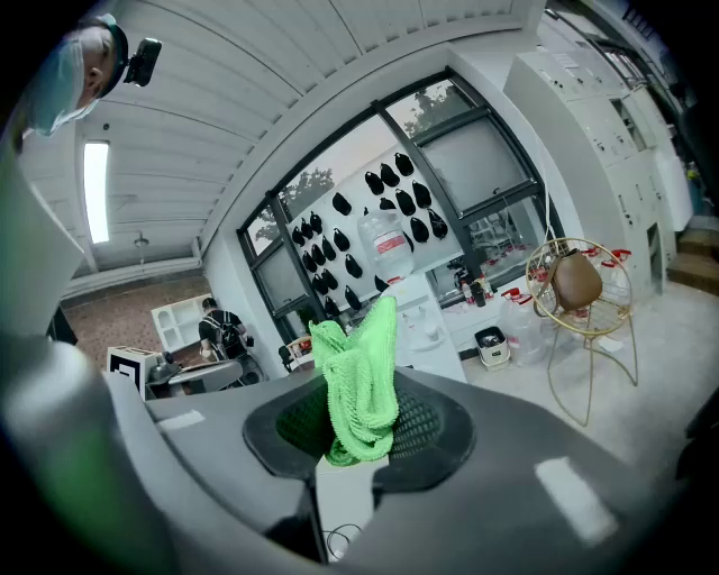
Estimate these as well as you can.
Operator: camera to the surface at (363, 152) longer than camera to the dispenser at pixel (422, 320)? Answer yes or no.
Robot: yes
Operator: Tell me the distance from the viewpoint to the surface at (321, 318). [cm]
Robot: 196.3 cm from the camera.
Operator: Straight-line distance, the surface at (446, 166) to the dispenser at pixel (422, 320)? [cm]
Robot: It's about 132.2 cm.
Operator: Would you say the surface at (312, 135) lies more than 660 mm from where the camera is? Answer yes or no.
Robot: yes
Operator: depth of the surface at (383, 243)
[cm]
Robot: It's 97.2 cm away.
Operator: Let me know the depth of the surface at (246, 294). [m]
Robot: Its depth is about 2.141 m.
